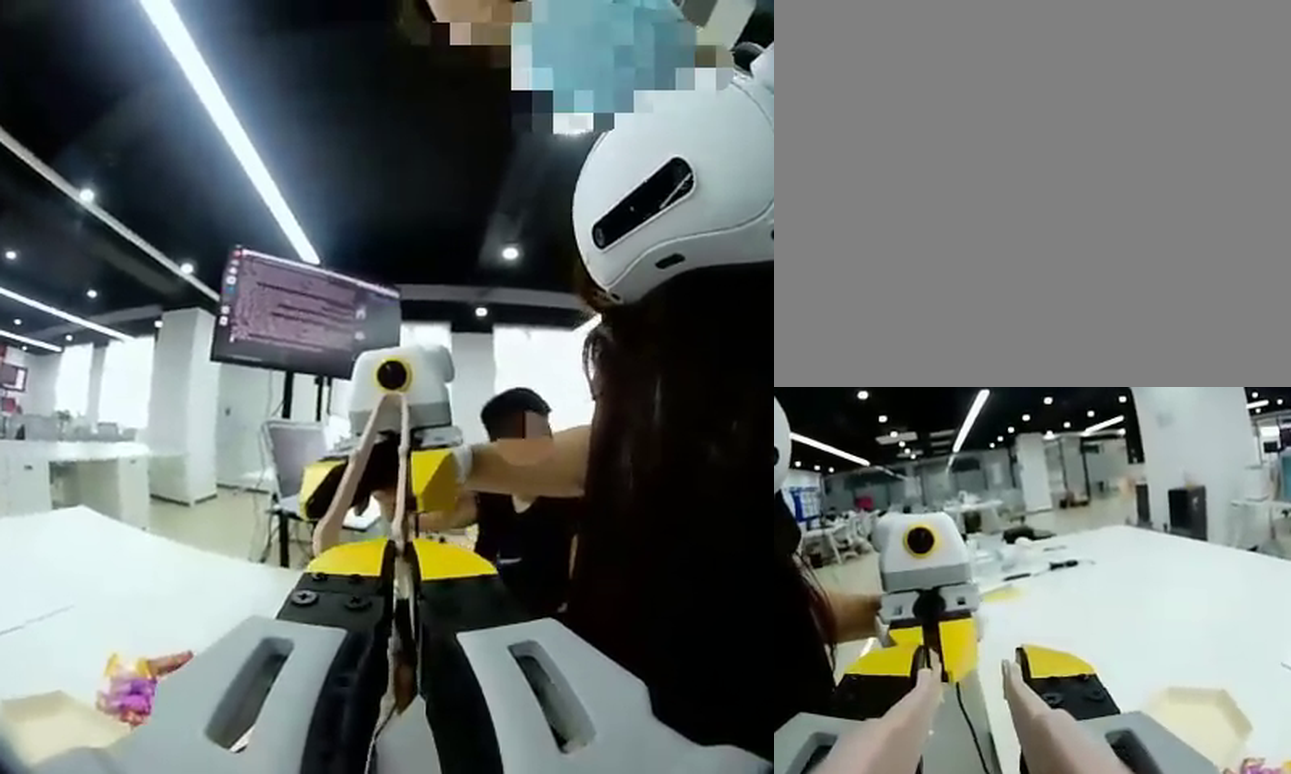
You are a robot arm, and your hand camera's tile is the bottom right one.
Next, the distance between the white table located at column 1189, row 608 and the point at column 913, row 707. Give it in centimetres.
88.2
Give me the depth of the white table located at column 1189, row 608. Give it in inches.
31.7
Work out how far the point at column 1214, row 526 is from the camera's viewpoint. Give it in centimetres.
267.7
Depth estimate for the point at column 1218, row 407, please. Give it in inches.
91.4
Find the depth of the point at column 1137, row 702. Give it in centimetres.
51.4
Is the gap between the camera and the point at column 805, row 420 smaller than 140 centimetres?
No
